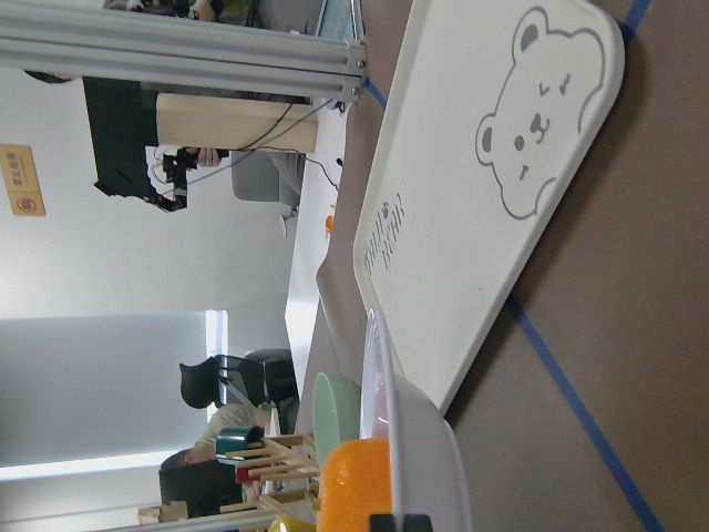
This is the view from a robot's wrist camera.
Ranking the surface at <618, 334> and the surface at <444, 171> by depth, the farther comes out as the surface at <444, 171>.
